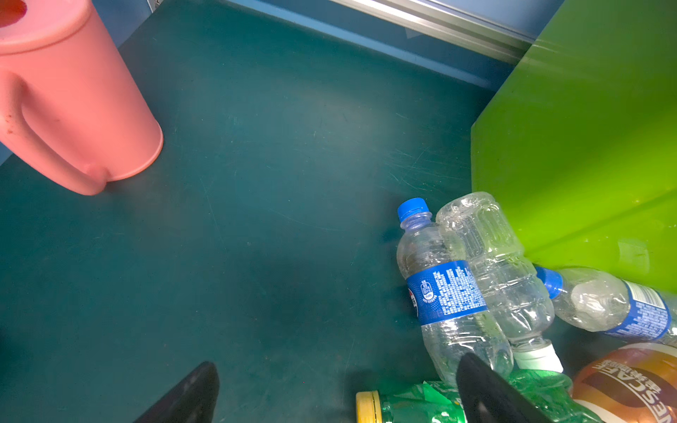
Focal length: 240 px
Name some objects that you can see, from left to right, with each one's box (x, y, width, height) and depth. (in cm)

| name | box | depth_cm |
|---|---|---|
| green plastic bottle | [356, 370, 247, 53] | 17.2 |
| clear plastic bottle | [397, 198, 116, 190] | 19.2 |
| clear plastic bottle | [436, 192, 127, 180] | 20.8 |

